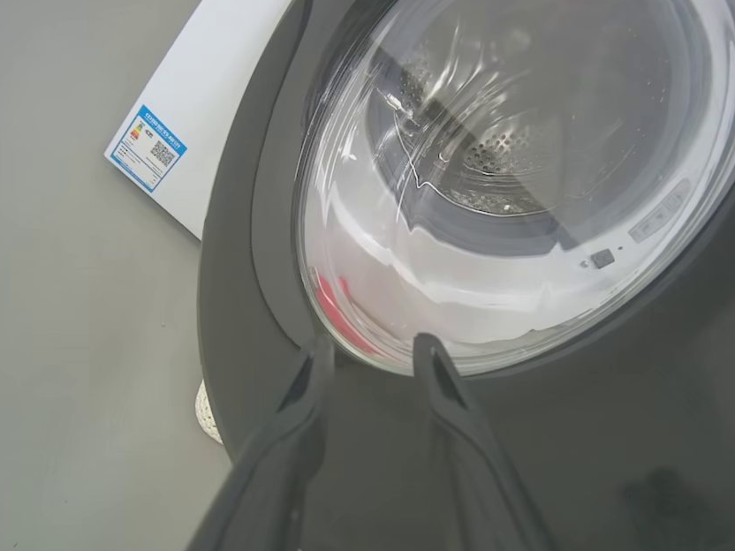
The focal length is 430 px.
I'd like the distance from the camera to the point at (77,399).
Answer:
45.7 centimetres
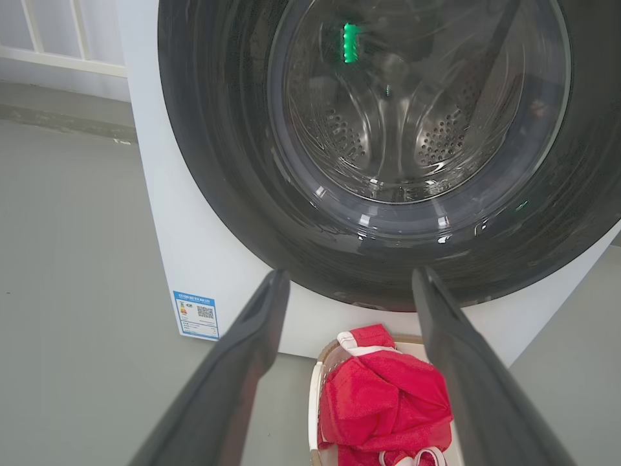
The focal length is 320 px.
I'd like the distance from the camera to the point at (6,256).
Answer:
66.0 centimetres
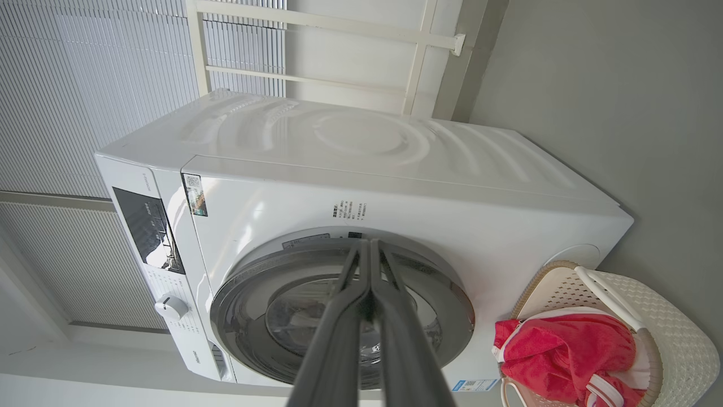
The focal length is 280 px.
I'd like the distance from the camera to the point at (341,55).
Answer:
114.1 centimetres
